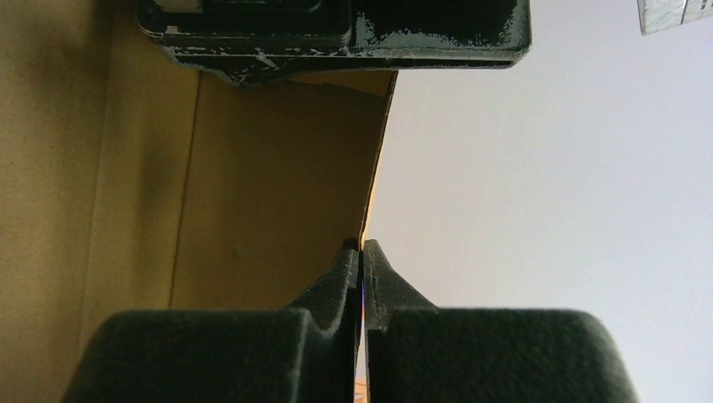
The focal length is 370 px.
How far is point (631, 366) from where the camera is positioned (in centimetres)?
65.4

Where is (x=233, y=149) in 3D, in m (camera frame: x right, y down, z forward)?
(-0.062, -0.027, 0.173)

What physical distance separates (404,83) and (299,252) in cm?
51.2

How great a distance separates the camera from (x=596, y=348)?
0.105 ft

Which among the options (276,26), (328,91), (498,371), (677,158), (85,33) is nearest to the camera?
(498,371)

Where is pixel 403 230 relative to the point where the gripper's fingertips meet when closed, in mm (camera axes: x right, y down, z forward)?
(75, 27, 528)

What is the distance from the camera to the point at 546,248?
0.637 m

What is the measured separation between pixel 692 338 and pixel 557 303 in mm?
231

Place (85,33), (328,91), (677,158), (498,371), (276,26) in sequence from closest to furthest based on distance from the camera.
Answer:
1. (498,371)
2. (276,26)
3. (85,33)
4. (328,91)
5. (677,158)

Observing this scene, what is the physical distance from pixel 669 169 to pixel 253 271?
68.1cm

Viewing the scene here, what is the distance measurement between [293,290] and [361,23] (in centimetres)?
12.9

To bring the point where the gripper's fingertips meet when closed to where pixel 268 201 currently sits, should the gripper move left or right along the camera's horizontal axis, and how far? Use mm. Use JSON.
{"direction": "left", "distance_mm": 44}

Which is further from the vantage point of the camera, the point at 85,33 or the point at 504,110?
the point at 504,110

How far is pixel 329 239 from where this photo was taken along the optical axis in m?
0.176

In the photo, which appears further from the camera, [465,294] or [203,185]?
[465,294]

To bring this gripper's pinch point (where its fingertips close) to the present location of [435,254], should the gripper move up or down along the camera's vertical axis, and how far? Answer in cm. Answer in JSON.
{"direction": "down", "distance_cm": 7.2}

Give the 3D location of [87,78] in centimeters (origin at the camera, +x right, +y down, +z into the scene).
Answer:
(-8.8, -4.1, 11.5)

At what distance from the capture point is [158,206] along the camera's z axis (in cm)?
16.2

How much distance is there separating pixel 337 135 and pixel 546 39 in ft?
1.818

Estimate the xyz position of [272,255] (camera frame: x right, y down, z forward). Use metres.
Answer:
(-0.044, 0.024, 0.179)

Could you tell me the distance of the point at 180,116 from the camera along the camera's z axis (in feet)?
0.532

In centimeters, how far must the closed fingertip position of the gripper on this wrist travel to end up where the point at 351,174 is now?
3.7

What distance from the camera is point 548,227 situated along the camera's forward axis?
0.629m

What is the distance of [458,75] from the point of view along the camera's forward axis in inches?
23.82

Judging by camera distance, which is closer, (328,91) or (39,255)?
(39,255)

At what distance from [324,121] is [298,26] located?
0.078 metres

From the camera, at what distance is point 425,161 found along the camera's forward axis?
644 mm
